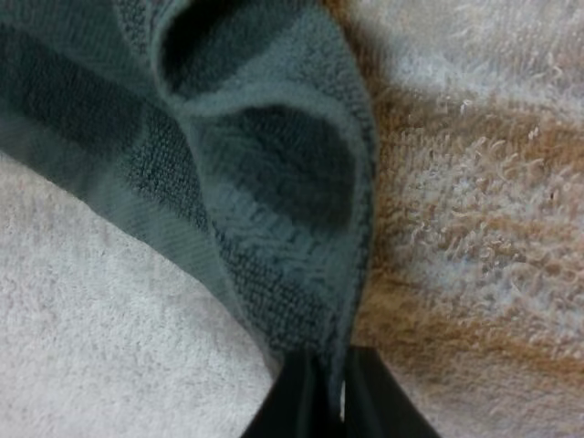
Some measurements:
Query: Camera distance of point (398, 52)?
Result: Approximately 21.0 centimetres
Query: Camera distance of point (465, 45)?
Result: Approximately 20.5 centimetres
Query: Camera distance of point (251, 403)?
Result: Approximately 23.0 centimetres
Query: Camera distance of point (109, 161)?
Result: Approximately 17.5 centimetres
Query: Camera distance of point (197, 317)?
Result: Approximately 23.3 centimetres
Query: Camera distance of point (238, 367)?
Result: Approximately 23.0 centimetres
